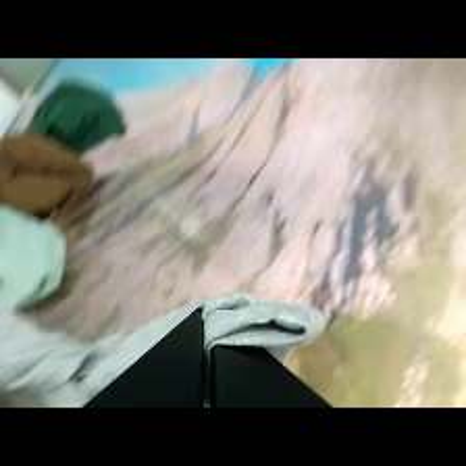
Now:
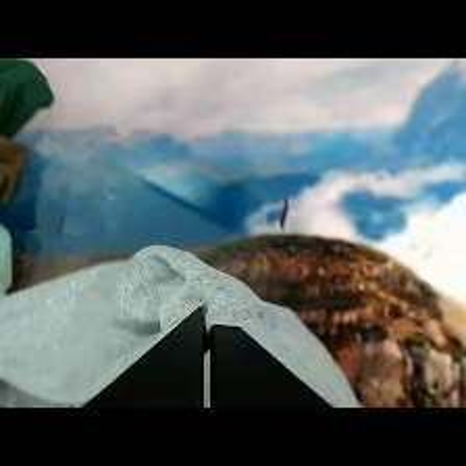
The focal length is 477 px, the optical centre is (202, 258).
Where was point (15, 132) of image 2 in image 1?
[86, 148]
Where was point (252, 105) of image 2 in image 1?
[326, 183]
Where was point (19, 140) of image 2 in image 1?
[90, 155]
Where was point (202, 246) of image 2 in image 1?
hidden
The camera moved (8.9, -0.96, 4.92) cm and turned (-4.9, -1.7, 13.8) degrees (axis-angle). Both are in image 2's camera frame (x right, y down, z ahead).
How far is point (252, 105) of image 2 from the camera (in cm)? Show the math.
Match in image 1: (326, 183)
Lens distortion: small
Without the rotation = (326, 183) rotated by (4.9, 1.7, -13.8) degrees = (317, 110)
Disparity in x = 317 − 252 = 65 px
Pixels from centre = 317 − 202 = 115 px
Depth = (focal length × move right − pixels from centre × move ahead) / disparity = (477 × 8.9 − 115 × 4.92) / 65 = (4245.3 − 565.8) / 65 = 3679.5 / 65 = 56.6 cm
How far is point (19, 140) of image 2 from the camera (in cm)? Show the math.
Match in image 1: (90, 155)
Lens distortion: small
Without the rotation = (90, 155) rotated by (4.9, 1.7, -13.8) degrees = (76, 141)
Disparity in x = 76 − 19 = 57 px
Pixels from centre = 76 − 202 = -126 px
Depth = (focal length × move right − pixels from centre × move ahead) / disparity = (477 × 8.9 − (-126) × 4.92) / 57 = (4245.3 − (-619.92)) / 57 = 4865.22 / 57 = 85.4 cm
